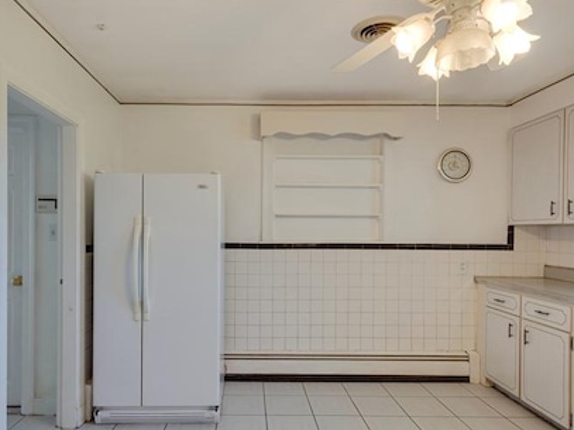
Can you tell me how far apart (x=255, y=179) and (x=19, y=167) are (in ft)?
5.97

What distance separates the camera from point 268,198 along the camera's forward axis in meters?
3.48

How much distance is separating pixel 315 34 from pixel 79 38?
137 centimetres

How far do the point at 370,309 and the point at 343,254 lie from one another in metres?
0.53

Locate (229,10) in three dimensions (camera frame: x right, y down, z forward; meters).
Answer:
(-0.30, -1.03, 2.02)

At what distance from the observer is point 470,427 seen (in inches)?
107

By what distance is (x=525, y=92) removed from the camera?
3.42m

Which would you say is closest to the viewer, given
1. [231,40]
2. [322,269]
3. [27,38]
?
[27,38]

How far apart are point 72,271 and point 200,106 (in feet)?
5.80

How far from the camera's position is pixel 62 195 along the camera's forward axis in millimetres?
2493

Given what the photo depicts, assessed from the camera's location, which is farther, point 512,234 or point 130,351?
point 512,234

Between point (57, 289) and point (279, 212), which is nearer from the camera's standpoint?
point (57, 289)

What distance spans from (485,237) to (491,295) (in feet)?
1.75

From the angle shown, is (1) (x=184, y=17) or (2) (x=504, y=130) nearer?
(1) (x=184, y=17)

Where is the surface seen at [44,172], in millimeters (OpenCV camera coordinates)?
(-1732, -300, 2683)

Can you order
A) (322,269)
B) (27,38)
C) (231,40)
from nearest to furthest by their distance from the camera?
(27,38) → (231,40) → (322,269)

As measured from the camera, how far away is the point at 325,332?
3483 mm

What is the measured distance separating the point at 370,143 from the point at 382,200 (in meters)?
0.53

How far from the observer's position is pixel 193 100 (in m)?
3.39

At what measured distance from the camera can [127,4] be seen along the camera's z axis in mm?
1934

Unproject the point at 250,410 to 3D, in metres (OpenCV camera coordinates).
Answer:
(-0.27, 1.42, 2.81)

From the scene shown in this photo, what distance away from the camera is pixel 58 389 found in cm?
247

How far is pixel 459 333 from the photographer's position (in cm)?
359
